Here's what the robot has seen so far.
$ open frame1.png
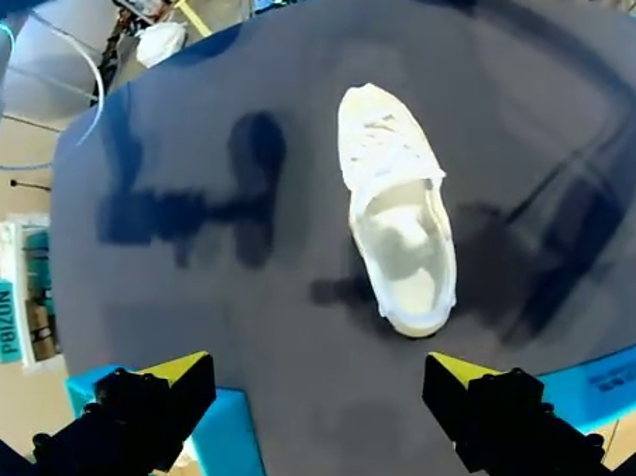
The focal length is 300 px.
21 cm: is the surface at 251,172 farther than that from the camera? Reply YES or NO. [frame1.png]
YES
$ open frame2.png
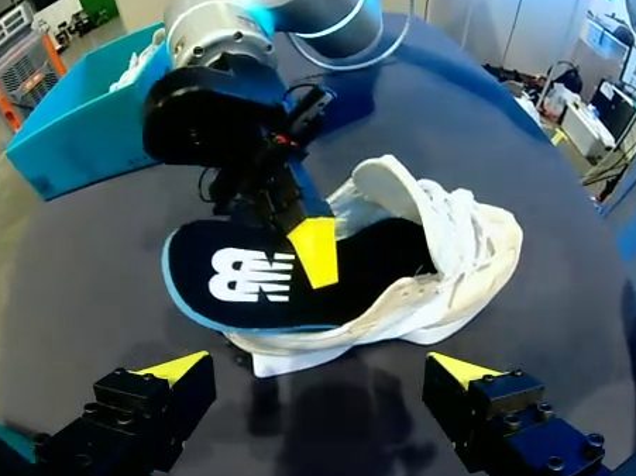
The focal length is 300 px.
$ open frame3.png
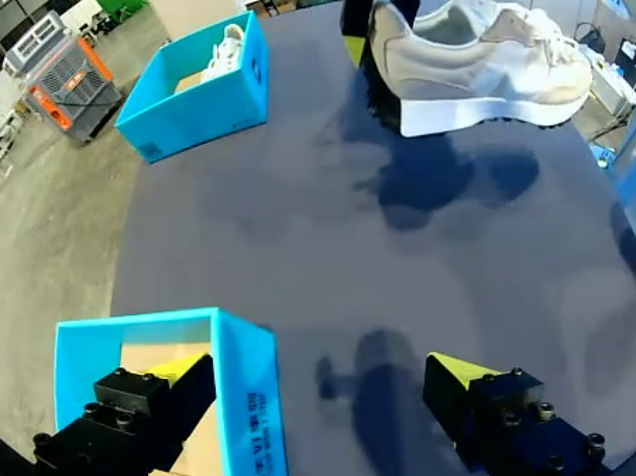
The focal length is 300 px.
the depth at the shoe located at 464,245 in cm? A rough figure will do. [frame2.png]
Roughly 20 cm
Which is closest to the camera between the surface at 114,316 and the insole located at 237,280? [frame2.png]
The insole located at 237,280
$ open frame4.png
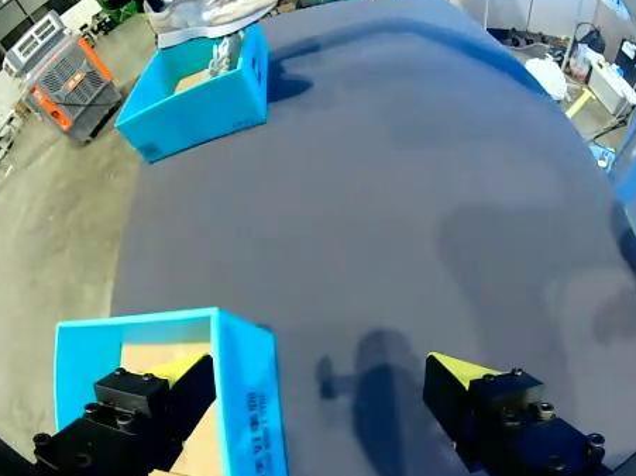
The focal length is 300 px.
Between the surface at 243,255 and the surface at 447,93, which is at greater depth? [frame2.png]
The surface at 447,93
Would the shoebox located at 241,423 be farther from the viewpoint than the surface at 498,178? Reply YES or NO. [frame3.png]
NO
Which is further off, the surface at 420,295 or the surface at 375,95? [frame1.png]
The surface at 375,95
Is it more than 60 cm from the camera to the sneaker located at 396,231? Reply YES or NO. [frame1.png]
NO
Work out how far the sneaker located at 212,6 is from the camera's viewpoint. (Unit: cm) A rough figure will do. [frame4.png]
Roughly 37 cm
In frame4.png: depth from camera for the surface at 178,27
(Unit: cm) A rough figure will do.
Roughly 42 cm
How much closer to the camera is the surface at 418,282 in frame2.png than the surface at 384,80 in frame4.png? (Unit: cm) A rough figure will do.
40 cm
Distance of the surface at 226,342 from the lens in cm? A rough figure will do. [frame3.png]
Roughly 25 cm
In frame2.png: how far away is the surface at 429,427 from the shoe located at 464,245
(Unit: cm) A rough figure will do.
Roughly 16 cm
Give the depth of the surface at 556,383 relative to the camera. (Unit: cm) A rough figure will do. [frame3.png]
Roughly 26 cm
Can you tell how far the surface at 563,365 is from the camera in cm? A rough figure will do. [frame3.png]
Roughly 27 cm
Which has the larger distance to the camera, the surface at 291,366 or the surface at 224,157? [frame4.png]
The surface at 224,157
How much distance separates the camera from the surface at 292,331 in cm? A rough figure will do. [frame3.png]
Roughly 37 cm
